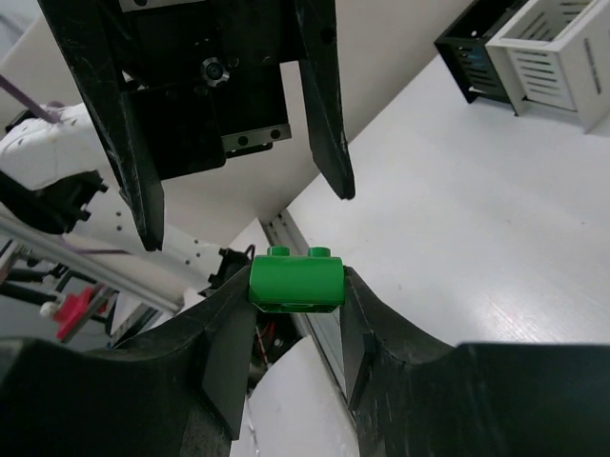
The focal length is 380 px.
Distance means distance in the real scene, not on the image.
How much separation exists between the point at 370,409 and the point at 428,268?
17.98 inches

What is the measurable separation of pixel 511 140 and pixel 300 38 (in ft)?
1.475

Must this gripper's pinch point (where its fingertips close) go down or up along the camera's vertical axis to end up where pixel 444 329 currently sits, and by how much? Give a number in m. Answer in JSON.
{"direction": "down", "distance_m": 0.102}

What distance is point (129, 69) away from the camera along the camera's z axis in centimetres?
18.5

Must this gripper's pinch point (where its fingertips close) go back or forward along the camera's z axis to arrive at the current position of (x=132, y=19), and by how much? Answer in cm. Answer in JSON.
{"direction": "forward", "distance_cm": 3.3}

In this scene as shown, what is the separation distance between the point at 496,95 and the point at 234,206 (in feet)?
1.858

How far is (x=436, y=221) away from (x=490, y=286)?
0.135 m

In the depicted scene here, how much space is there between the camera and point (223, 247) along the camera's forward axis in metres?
0.901

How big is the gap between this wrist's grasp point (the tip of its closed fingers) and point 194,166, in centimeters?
10.3

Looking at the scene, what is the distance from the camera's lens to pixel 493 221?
472mm

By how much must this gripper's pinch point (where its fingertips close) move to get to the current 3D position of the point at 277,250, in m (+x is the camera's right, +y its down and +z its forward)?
(-0.007, -0.010, -0.013)

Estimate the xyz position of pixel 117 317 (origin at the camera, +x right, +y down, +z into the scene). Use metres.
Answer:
(-0.615, 0.288, 1.166)

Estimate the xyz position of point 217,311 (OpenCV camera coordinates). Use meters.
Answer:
(-0.024, 0.022, 0.094)

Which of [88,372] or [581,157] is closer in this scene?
[88,372]

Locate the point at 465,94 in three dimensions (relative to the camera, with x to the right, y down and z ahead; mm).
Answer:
(253, -218, 617)

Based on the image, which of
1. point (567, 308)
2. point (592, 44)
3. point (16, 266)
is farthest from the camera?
point (16, 266)

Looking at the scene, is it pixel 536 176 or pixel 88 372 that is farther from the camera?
pixel 536 176

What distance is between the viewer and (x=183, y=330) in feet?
0.266

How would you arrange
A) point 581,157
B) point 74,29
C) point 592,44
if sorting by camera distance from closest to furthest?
point 74,29, point 592,44, point 581,157

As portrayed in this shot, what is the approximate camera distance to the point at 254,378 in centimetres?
59.8

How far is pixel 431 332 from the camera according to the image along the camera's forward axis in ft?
1.456

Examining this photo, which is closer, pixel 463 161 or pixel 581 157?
pixel 581 157

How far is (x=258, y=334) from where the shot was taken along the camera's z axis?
62.3cm

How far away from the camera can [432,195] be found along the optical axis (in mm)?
566

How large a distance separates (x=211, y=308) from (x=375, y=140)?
0.706 metres

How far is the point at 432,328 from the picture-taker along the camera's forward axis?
1.460 ft

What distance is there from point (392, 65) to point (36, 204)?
71.1 centimetres
